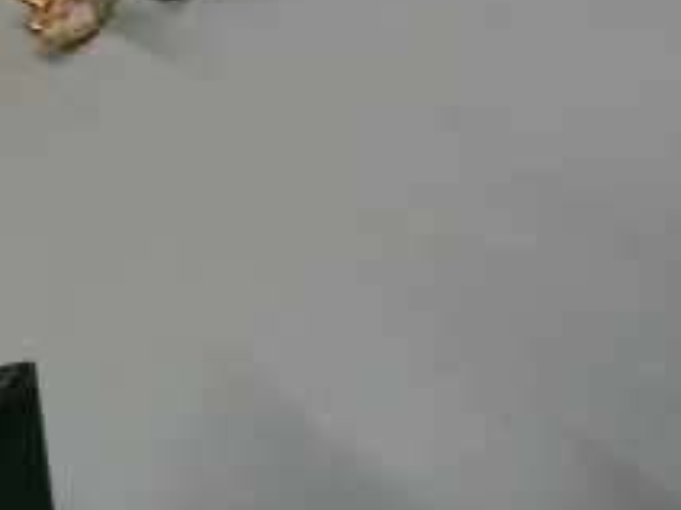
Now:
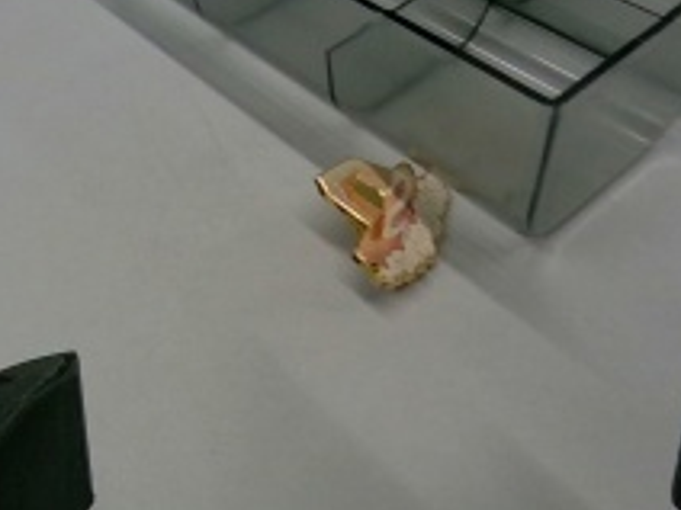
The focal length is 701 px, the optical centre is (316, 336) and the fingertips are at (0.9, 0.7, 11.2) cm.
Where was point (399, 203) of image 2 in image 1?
out of view
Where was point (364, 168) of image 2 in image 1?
out of view
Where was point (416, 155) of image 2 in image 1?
out of view
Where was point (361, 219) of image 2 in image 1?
[35, 2]
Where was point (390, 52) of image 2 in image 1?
out of view
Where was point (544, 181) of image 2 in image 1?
out of view
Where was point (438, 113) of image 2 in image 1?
out of view
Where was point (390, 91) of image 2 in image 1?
out of view
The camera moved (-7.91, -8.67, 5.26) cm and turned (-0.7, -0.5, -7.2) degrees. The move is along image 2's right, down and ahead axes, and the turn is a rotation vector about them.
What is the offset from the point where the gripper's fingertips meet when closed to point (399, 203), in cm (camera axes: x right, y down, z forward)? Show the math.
Same point in image 1: out of view, so can't triangulate
Estimated depth ~ 16.1 cm
Right of the camera = (x - centre x) * depth / focal length = (399 - 316) * 16.1 / 701 = 1.9 cm
Down from the camera = (y - centre y) * depth / focal length = (203 - 336) * 16.1 / 701 = -3.1 cm
Offset = (right, down, depth) - fingertips = (1.9, -3.1, 16.1) - (0.9, 0.7, 11.2) = (1.0, -3.8, 4.9) cm
Would closing now pinch that exact spot? no
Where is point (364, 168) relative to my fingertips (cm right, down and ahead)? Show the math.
Same point in image 1: out of view, so can't triangulate
Estimated depth ~ 16.4 cm
Right of the camera = (x - centre x) * depth / focal length = (364 - 316) * 16.4 / 701 = 1.1 cm
Down from the camera = (y - centre y) * depth / focal length = (168 - 336) * 16.4 / 701 = -3.9 cm
Offset = (right, down, depth) - fingertips = (1.1, -3.9, 16.4) - (0.9, 0.7, 11.2) = (0.2, -4.6, 5.2) cm
Would closing now pinch that exact spot? no
